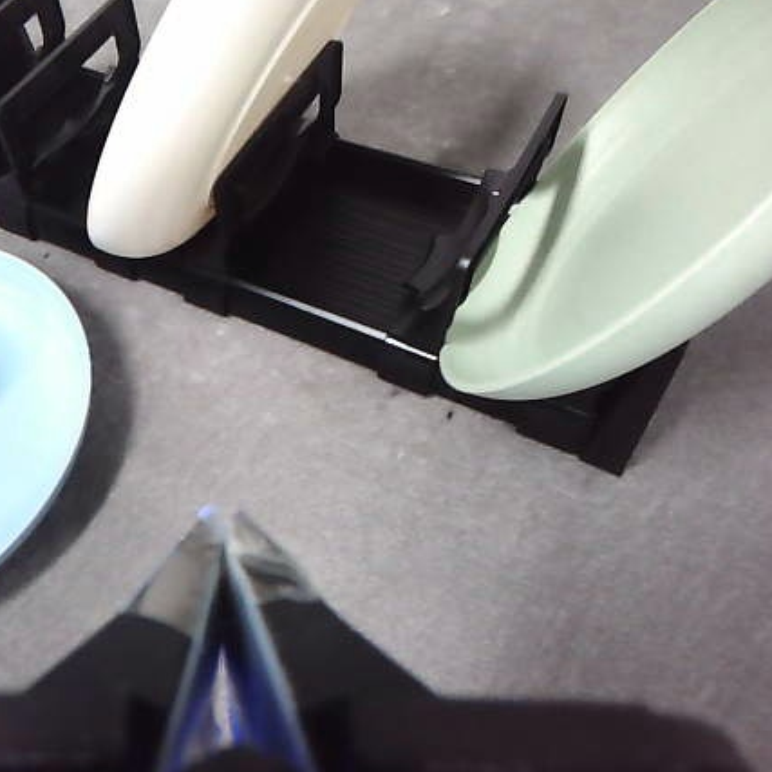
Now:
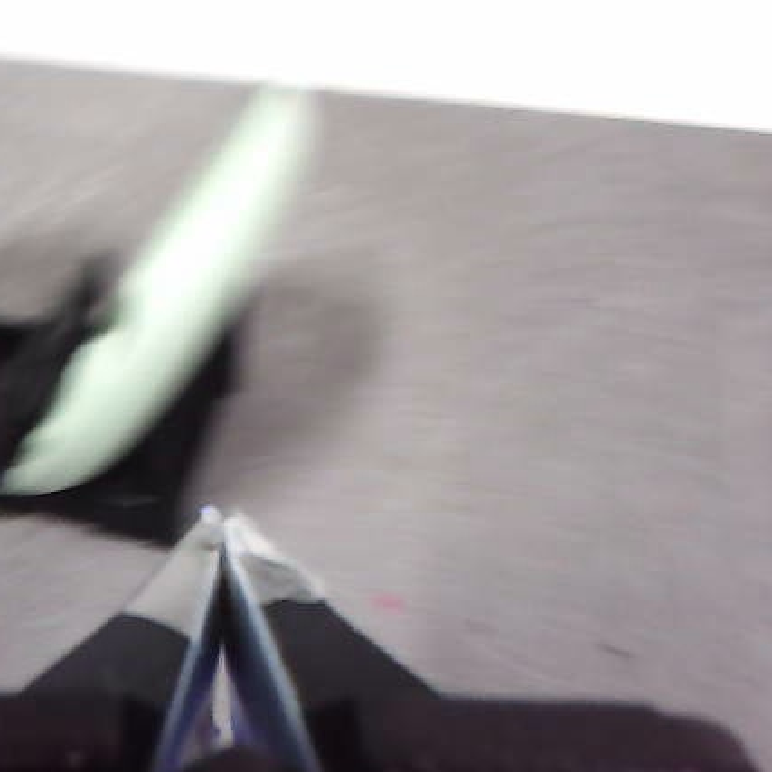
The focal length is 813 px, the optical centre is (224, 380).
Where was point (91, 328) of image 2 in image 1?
[536, 181]
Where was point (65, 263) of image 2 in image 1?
[490, 82]
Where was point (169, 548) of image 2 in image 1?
[606, 469]
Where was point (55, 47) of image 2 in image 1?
out of view
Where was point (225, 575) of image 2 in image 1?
on the gripper
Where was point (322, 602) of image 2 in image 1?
on the gripper
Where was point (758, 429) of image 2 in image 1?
out of view
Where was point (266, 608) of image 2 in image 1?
on the gripper
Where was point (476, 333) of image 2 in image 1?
out of view
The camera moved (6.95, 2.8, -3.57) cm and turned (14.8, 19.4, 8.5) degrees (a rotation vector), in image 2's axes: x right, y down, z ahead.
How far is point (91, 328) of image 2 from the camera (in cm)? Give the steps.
In image 1: (536, 181)
Lens distortion: small
Corrected for the turn = (536, 181) rotated by (-14.8, -19.4, -8.5) degrees = (227, 381)
Shift in x = 227 - 91 = 136 px
Pixels from centre = 227 - 224 = 3 px
Depth = (focal length × move right - pixels from centre × move ahead) / shift = (813 × 6.95 - 3 × (-3.57)) / 136 = (5650.35 - (-10.71)) / 136 = 5661.06 / 136 = 41.6 cm
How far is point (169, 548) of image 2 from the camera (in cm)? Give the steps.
In image 1: (606, 469)
Lens distortion: small
Corrected for the turn = (606, 469) rotated by (-14.8, -19.4, -8.5) degrees = (341, 637)
Shift in x = 341 - 169 = 172 px
Pixels from centre = 341 - 224 = 117 px
Depth = (focal length × move right - pixels from centre × move ahead) / shift = (813 × 6.95 - 117 × (-3.57)) / 172 = (5650.35 - (-417.69)) / 172 = 6068.04 / 172 = 35.3 cm
